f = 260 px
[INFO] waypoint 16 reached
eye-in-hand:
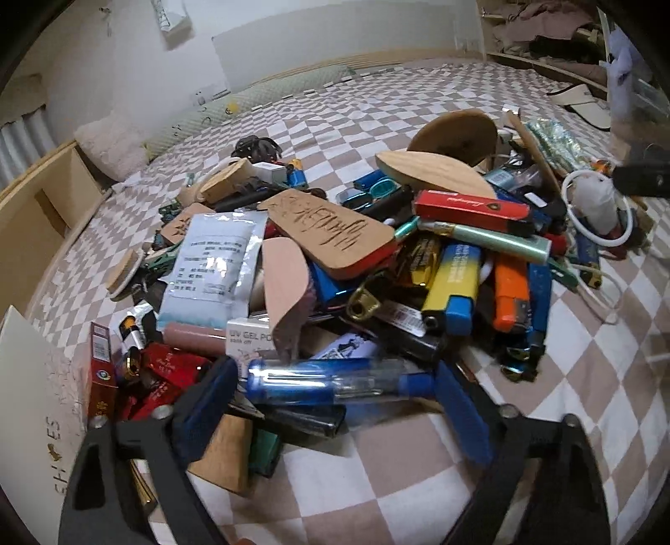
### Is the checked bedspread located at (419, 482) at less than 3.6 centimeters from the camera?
No

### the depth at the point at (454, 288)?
10.0 centimeters

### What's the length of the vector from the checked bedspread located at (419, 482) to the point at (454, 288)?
9.1 centimeters

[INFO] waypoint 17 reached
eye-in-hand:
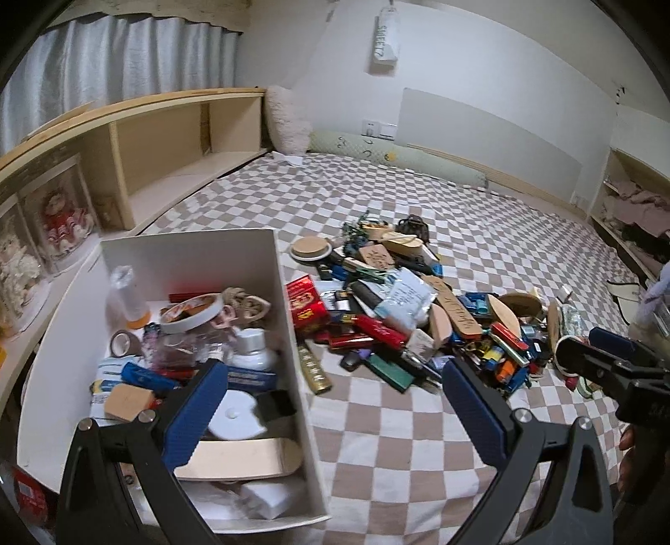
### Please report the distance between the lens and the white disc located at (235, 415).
19.5 centimeters

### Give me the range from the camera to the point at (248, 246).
31.5 centimeters

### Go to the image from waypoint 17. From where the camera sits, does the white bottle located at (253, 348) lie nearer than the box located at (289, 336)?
No

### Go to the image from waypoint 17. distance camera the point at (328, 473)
20.6 centimeters

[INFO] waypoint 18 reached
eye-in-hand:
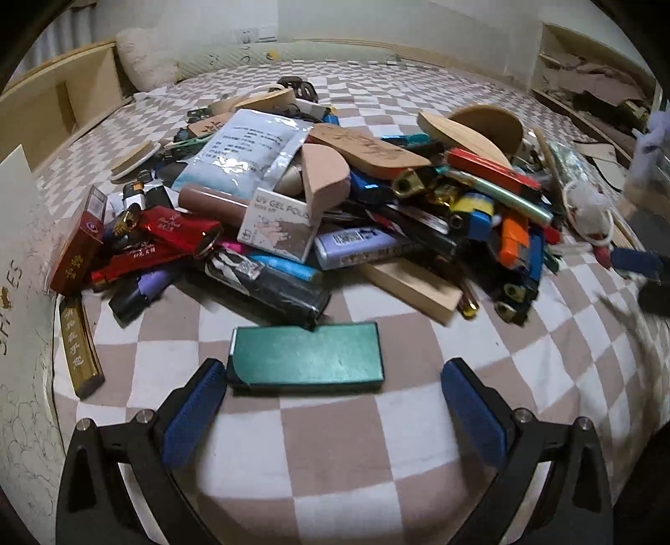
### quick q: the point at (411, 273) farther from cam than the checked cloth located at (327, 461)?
Yes

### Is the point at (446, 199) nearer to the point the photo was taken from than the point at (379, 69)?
Yes

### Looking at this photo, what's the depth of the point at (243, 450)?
8.4 centimeters

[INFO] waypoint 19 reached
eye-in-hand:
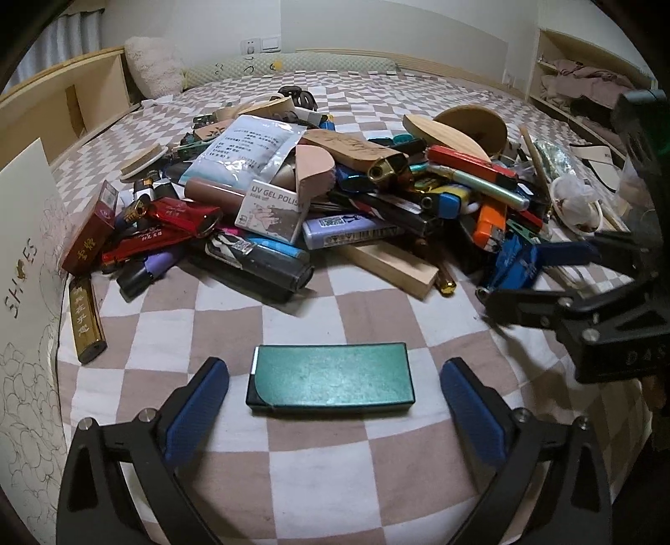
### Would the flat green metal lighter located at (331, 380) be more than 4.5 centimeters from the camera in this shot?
Yes

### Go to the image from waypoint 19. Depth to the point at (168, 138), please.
32.8 centimeters

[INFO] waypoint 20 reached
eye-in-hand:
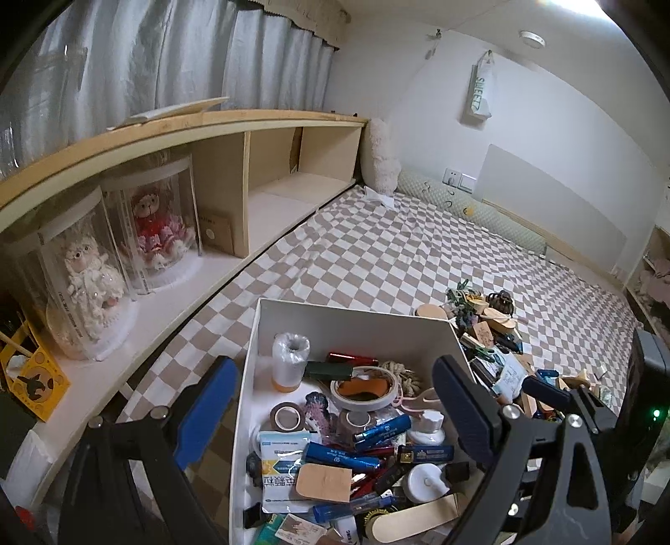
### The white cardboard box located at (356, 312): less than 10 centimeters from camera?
No

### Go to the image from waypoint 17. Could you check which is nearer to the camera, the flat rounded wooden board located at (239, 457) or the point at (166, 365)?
The flat rounded wooden board located at (239, 457)

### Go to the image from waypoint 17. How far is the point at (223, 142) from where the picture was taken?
92.2 centimeters

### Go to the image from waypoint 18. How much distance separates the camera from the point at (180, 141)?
22.3 centimeters

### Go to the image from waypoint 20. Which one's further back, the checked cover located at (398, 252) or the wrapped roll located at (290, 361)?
The checked cover

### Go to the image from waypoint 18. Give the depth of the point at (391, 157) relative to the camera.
13.8 centimeters

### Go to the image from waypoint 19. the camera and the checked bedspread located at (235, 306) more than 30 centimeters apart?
No

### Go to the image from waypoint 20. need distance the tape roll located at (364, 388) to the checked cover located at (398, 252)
47.6 centimeters

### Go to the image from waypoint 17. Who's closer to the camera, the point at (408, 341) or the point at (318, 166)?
The point at (408, 341)

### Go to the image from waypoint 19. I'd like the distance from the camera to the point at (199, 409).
7.8 centimeters

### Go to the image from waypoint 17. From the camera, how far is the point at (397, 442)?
23.9 centimeters

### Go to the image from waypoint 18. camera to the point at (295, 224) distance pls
13.0 centimeters

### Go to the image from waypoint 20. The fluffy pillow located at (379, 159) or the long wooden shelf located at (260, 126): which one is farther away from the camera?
The fluffy pillow

